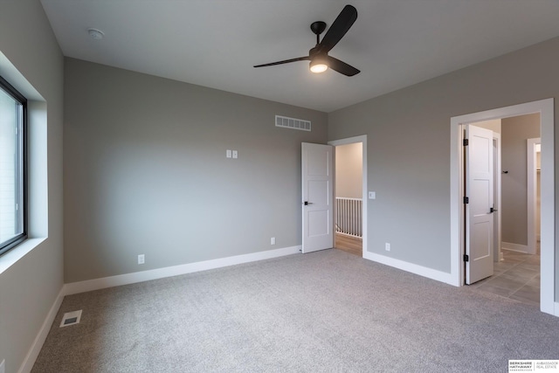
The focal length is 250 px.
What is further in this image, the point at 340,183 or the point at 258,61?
the point at 340,183

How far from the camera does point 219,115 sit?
3.98m

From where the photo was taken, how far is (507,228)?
16.0 feet

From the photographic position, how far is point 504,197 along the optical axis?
491 cm

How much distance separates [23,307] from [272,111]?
3.94m

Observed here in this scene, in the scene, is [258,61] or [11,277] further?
[258,61]

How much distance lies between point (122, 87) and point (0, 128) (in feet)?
5.73

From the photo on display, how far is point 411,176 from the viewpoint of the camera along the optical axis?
12.4 ft

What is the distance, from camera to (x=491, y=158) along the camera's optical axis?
3656 millimetres

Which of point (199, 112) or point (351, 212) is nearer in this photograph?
point (199, 112)

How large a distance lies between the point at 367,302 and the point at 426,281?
1212mm

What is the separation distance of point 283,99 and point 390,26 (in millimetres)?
2303

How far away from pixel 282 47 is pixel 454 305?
11.2 ft

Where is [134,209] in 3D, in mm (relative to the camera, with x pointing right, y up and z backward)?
(-1939, -305, -3322)

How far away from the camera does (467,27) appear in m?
2.35

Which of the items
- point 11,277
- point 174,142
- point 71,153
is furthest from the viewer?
point 174,142

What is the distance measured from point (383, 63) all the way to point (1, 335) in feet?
13.3

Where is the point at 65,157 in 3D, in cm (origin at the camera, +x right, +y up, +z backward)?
(-255, 34, -295)

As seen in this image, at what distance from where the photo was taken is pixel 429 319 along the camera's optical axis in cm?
243

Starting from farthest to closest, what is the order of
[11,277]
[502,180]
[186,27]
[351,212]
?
[351,212], [502,180], [186,27], [11,277]

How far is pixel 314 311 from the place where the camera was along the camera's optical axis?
8.46ft

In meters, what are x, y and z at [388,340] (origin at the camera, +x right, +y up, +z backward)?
(0.93, -1.31, -2.11)

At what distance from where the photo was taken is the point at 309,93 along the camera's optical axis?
4109 mm
